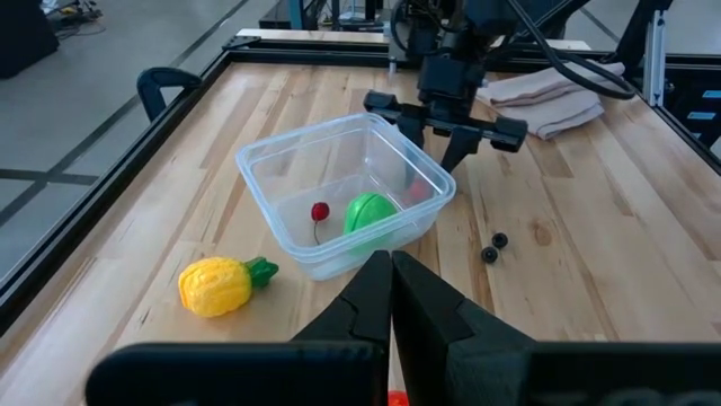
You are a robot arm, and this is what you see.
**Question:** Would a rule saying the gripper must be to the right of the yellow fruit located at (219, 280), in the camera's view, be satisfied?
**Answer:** Yes

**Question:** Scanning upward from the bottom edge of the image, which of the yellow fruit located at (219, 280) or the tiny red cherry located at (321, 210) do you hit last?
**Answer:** The tiny red cherry

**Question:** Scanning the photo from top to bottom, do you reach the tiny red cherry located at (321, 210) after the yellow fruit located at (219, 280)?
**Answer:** No

